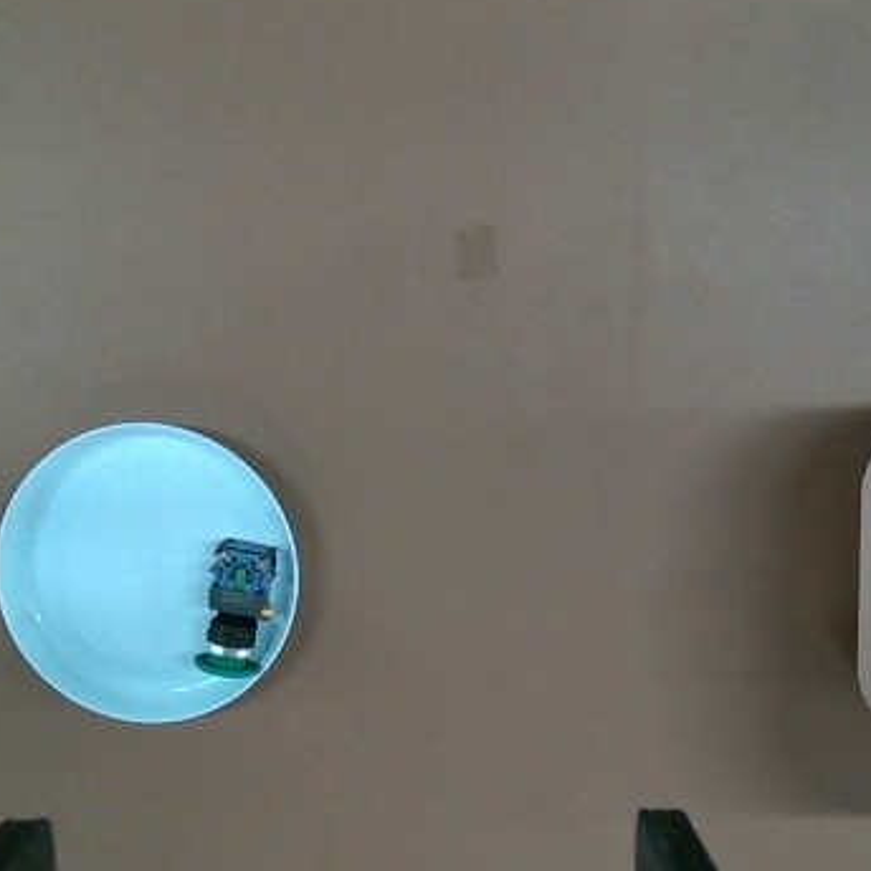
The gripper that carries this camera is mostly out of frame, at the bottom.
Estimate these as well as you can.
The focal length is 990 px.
Would the hand remain short of the blue switch following a 40 inches forward move along its axis?

nope

Relative to the gripper, how far over to the left or right is the blue switch?

left 3.6 inches

